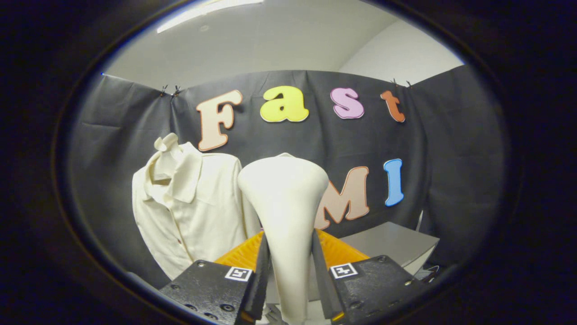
Input: camera to the point at column 246, row 65 longer than camera to the point at column 255, row 109? Return a boolean.
Output: true
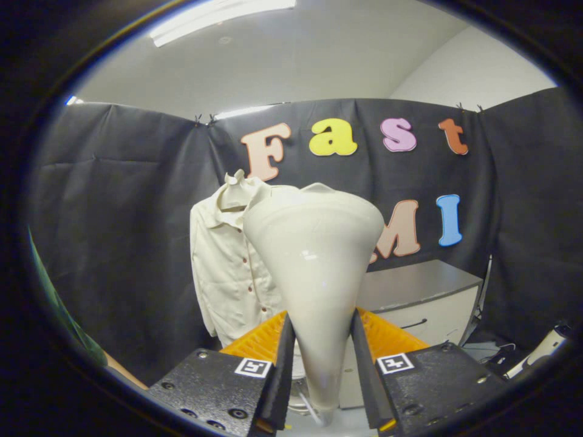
Input: camera to the point at column 382, row 281 longer than camera to the point at column 268, row 160? Return a boolean.
Output: false
